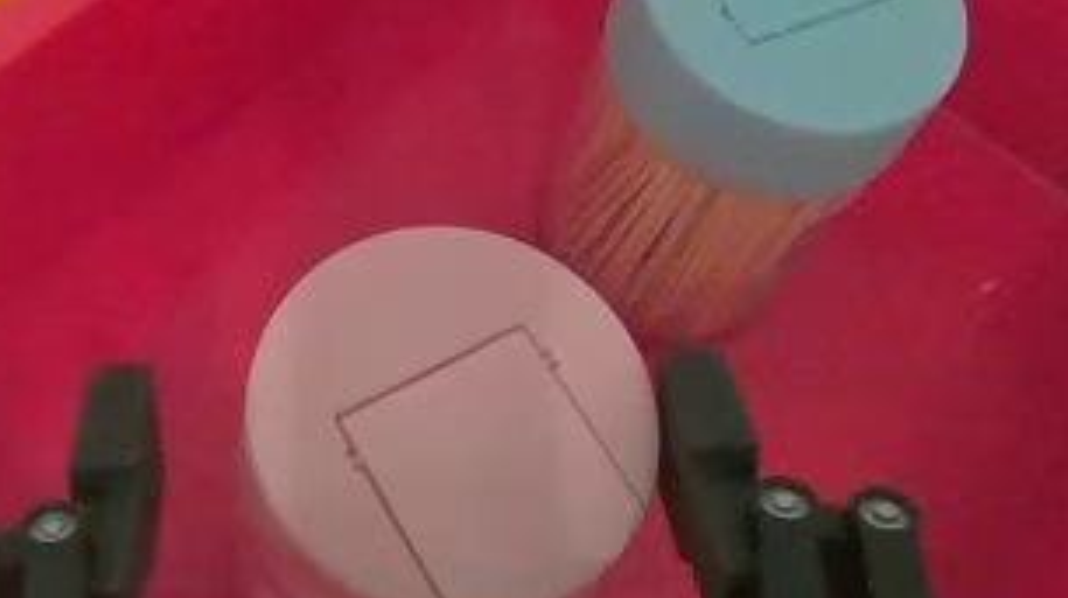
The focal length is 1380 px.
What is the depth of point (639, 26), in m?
0.195
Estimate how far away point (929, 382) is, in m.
0.254
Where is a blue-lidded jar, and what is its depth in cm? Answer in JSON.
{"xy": [782, 57], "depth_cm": 19.0}
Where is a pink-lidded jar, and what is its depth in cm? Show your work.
Position in the image: (449, 452)
Opposite edges: (249, 368), (646, 503)
Size in the image = √((646 - 249)² + (503 - 368)²) = 419 px
True size ≈ 5.0 cm
Depth = focal length × true size / size in the image = 1380 × 5.0 / 419 = 16.5 cm
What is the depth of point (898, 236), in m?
0.267
